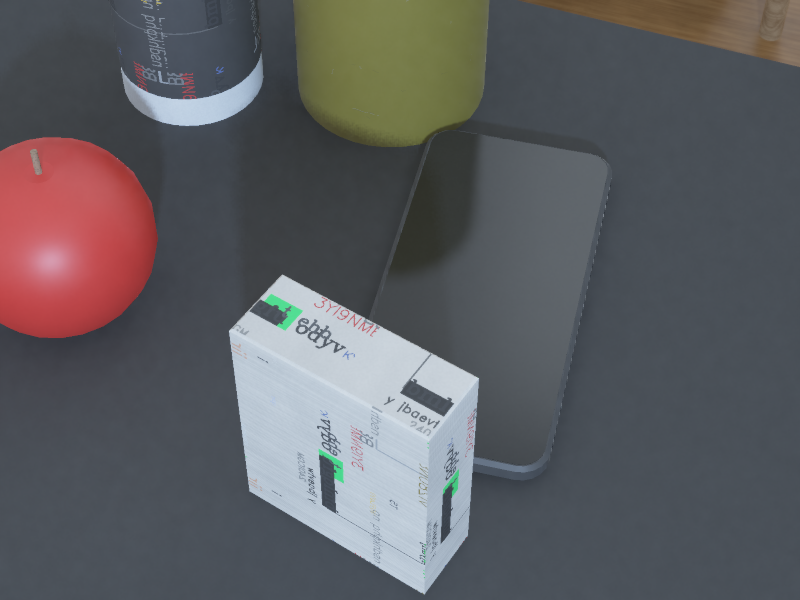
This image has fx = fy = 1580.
What depth would a depth sensor at the camera report for the spot at pixel (216, 398)? Use centimetres. Answer: The spot at pixel (216, 398) sits 57.1 centimetres from the camera.
How far away does the box near (355, 431) sit from the point where this was shot? Use centimetres. Answer: The depth of the box near (355, 431) is 47.2 centimetres.
The phone near (498, 280) is how far from the spot at pixel (529, 164)? Use centimetres. Answer: A string stretched from the spot at pixel (529, 164) to the phone near (498, 280) would measure 6.3 centimetres.
Which of these two is further from the camera: the spot at pixel (403, 78), the spot at pixel (384, 435)? Answer: Checking the spot at pixel (403, 78) against the spot at pixel (384, 435), the farther from the camera turns out to be the spot at pixel (403, 78).
is the spot at pixel (701, 487) behind the spot at pixel (529, 164) depth-wise
(yes/no) Answer: no
